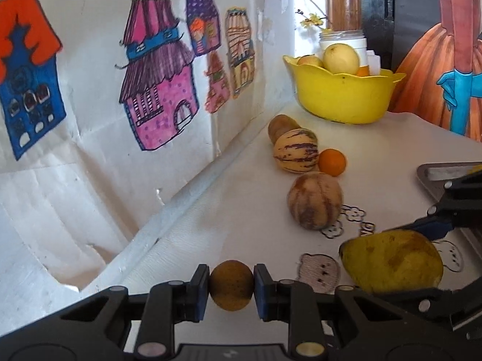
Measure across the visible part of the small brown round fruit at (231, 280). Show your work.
True span ≈ 2.7 cm
Endpoints: (231, 260), (231, 311)
Span in the image = 311 - 260 = 51 px
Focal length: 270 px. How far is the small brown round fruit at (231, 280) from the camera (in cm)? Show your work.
Depth = focal length * true span / span in the image = 270 * 2.7 / 51 = 14.3 cm
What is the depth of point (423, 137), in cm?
38.4
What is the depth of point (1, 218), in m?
0.097
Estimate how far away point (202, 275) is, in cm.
12.8
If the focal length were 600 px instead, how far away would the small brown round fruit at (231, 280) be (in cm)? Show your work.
Depth = focal length * true span / span in the image = 600 * 2.7 / 51 = 31.8 cm
